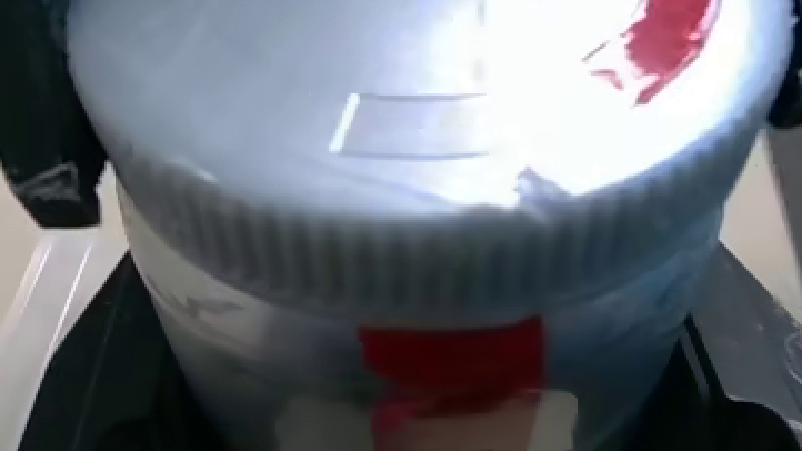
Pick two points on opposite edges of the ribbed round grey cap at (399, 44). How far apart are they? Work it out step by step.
Actual span ≈ 5.6 cm
Endpoints: (69, 44), (789, 44)
Span in pixels = 789 − 69 = 720 px
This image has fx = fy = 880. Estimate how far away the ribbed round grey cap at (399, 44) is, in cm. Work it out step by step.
Distance from the camera = focal length × actual span / span in pixels = 880 × 5.6 / 720 = 6.8 cm
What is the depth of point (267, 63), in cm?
6.4
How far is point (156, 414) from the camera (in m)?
0.082
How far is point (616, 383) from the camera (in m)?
0.078
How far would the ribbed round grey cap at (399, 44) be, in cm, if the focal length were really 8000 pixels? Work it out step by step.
Distance from the camera = focal length × actual span / span in pixels = 8000 × 5.6 / 720 = 62.2 cm
